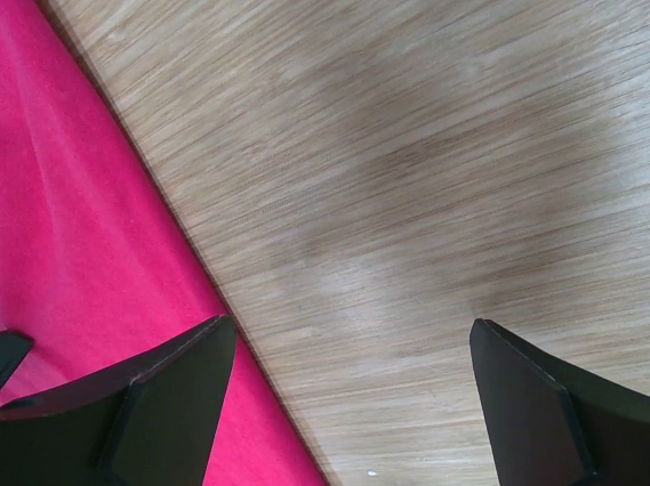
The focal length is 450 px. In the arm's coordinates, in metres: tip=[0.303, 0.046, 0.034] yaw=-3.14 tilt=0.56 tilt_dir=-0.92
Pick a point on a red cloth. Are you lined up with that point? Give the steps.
Red cloth: at (98, 276)
Where the gripper would land: (372, 297)
Error right in the picture ≈ -0.131 m
Error up in the picture ≈ -0.010 m (as if seen from straight overhead; perspective puts the point's pixel above the landing spot)
Picture right, in the arm's axes = (cos(yaw), sin(yaw)) = (cos(-3.14), sin(-3.14)) = (-1.000, -0.002)
Picture up, in the arm's axes = (-sin(yaw), cos(yaw)) = (0.002, -1.000)
Move = error right × picture right + error up × picture up = -0.131 × (-1.000, -0.002) + (-0.010) × (0.002, -1.000) = (0.131, 0.010) m
New position = tip + move = (0.303, 0.046) + (0.131, 0.010) = (0.434, 0.056) m
Length of the move = √(0.131² + 0.010²) = 0.131 m
Lined up (within 0.02 m)? 0.131 ≥ 0.02, so no
